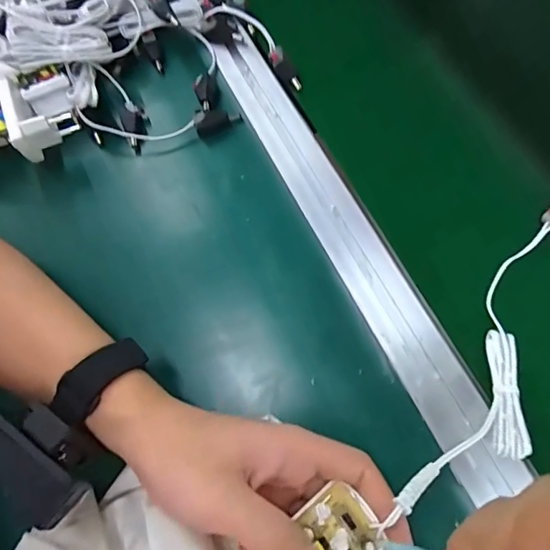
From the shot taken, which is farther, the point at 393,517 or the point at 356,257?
the point at 356,257

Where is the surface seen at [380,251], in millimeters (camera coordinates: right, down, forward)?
(80, -20, 346)

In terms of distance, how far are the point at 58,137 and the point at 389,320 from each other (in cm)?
29.7

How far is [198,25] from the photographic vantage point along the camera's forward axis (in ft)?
1.32

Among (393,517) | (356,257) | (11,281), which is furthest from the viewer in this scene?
(356,257)

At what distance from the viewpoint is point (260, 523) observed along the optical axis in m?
0.22

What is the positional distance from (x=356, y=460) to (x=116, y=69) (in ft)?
1.25

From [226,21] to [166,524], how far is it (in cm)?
39.5

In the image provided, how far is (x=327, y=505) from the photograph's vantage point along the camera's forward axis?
253 mm

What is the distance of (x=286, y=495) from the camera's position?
26.4 cm

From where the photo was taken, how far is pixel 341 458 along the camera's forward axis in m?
0.25

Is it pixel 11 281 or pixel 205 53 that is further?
pixel 205 53

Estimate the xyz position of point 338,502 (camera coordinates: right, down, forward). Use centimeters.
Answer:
(3.4, 11.7, 25.4)

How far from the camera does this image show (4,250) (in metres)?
0.32

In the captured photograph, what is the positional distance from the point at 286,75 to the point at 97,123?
0.17 m

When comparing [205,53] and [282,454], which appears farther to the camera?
[205,53]

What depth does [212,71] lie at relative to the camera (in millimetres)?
399

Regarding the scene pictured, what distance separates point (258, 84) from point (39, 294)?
254 mm

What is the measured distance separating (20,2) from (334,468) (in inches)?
17.82

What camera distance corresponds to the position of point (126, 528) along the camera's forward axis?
0.953 ft

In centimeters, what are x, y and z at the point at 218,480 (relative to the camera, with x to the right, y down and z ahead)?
(-2.6, 9.3, 22.2)

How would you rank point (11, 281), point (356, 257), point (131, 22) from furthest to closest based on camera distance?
point (131, 22) → point (356, 257) → point (11, 281)

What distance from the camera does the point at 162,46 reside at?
16.67 inches
